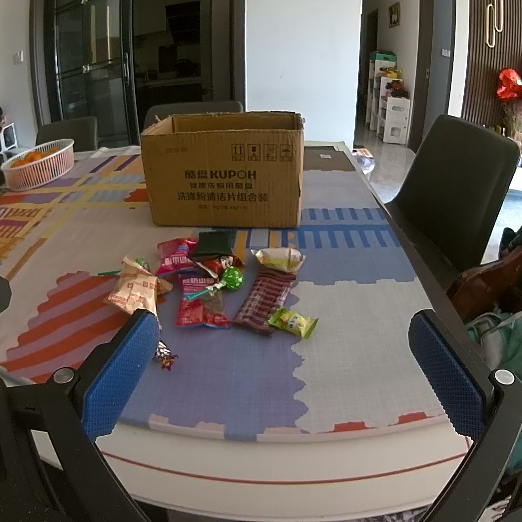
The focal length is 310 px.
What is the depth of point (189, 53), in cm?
293.4
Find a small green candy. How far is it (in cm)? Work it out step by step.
Location: (291, 320)
Edges: (272, 315), (313, 329)
Span in pixels = sqrt((313 - 272)^2 + (329 - 315)^2) = 43 px
True span ≈ 4.3 cm
Depth = focal length * true span / span in pixels = 310 * 4.3 / 43 = 31.0 cm
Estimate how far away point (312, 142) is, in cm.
88.2
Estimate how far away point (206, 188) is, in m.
0.42
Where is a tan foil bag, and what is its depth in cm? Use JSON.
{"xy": [133, 287], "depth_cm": 28.2}
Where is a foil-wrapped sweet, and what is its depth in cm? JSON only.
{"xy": [165, 355], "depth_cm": 24.6}
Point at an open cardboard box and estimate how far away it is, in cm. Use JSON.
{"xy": [225, 171], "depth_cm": 40.7}
